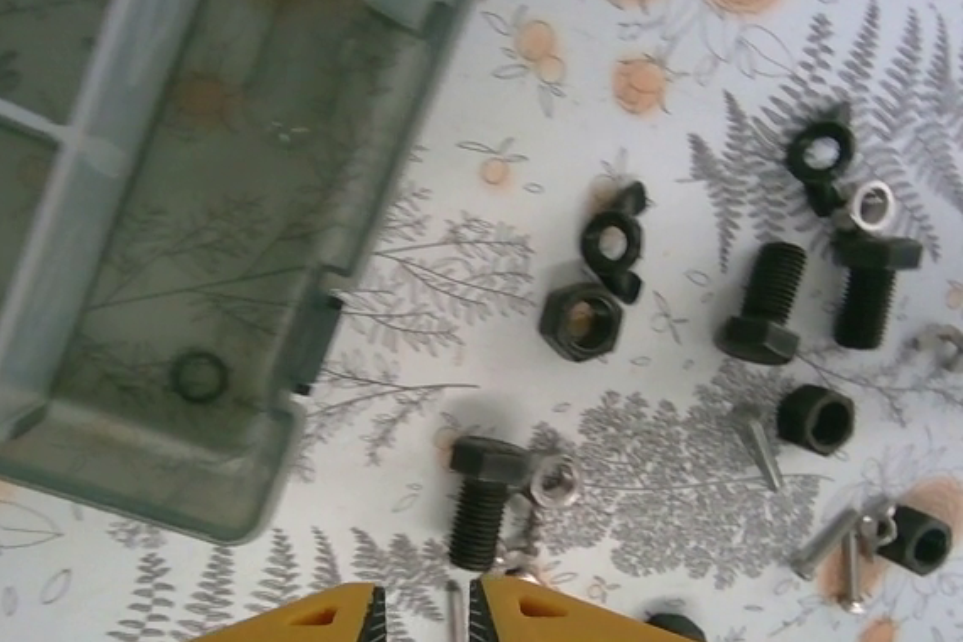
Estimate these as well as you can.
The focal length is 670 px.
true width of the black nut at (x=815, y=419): 2.8 cm
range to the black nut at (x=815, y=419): 24.8 cm
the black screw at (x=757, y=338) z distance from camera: 21.9 cm
